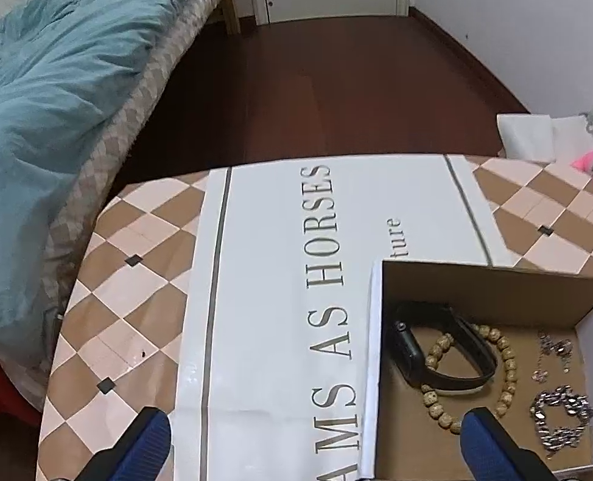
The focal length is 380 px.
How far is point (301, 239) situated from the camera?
1.039 ft

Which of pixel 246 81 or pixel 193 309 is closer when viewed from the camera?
pixel 193 309

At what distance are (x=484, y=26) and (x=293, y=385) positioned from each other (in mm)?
1640

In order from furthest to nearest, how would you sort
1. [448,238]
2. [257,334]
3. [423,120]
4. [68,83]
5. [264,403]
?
1. [423,120]
2. [68,83]
3. [448,238]
4. [257,334]
5. [264,403]

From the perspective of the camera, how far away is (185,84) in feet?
5.232

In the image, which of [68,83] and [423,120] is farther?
[423,120]

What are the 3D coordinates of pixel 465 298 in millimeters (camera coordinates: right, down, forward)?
(110, 35, 224)

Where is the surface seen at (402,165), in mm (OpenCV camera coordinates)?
(106, -79, 369)

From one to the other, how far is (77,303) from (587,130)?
1.132 m

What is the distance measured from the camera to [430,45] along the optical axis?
1.683 meters

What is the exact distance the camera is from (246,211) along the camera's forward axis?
0.346 metres

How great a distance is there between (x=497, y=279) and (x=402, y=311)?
0.220 ft

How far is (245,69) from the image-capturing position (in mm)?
1608

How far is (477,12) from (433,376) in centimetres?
167.4

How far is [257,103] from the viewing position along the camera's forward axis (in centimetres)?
136.8

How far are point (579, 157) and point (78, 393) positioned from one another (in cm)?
108.1

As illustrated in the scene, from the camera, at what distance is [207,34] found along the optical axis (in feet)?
6.709

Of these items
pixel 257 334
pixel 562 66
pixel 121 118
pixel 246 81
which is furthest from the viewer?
pixel 246 81

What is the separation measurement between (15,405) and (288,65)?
5.294 feet

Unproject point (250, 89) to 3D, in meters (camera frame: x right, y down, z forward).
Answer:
(-0.191, -0.631, 1.456)

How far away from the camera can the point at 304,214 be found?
335 millimetres

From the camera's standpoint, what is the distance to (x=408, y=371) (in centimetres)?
21.6

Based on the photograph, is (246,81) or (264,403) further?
(246,81)
